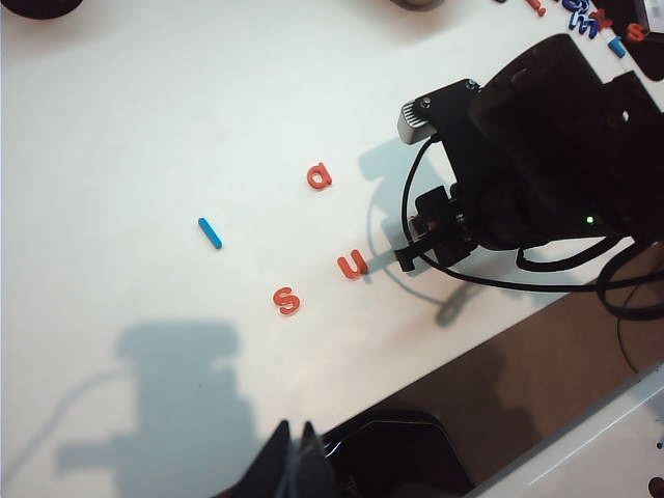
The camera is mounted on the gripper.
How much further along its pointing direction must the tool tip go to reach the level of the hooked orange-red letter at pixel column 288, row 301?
approximately 28.1 cm

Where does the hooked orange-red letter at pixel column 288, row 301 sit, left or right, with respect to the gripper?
left

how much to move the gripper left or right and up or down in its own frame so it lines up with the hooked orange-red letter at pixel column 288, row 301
left: 4.0 cm, then down: 16.5 cm

